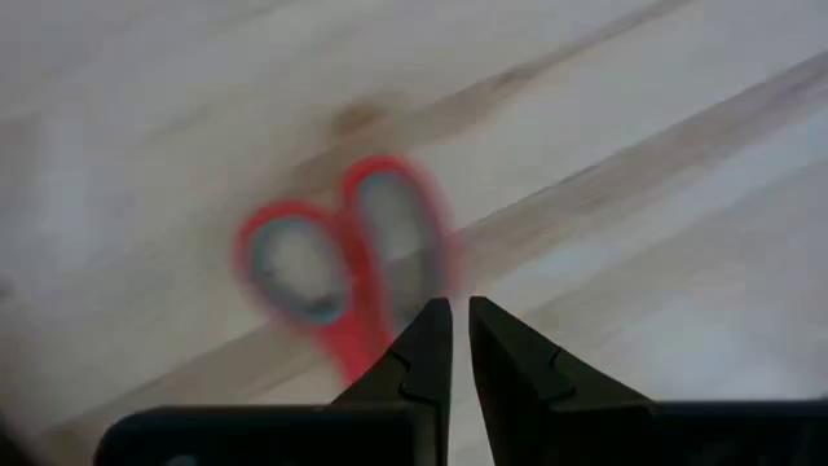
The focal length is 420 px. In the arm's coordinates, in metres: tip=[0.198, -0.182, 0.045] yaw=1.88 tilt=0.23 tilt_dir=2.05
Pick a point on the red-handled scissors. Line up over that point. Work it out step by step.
Red-handled scissors: pixel (339, 259)
Where the gripper would land: (413, 246)
Error right in the picture ≈ -0.028 m
Error up in the picture ≈ -0.003 m
Picture right, in the arm's axes = (cos(yaw), sin(yaw)) = (cos(1.88), sin(1.88)) = (-0.304, 0.953)
Picture up, in the arm's axes = (-sin(yaw), cos(yaw)) = (-0.953, -0.304)
Move = error right × picture right + error up × picture up = -0.028 × (-0.304, 0.953) + (-0.003) × (-0.953, -0.304) = (0.011, -0.026) m
New position = tip + move = (0.198, -0.182) + (0.011, -0.026) = (0.209, -0.208) m
Distance to move = √(0.011² + (-0.026)²) = 0.028 m
Lined up already (within 0.02 m)? 0.028 ≥ 0.02, so no
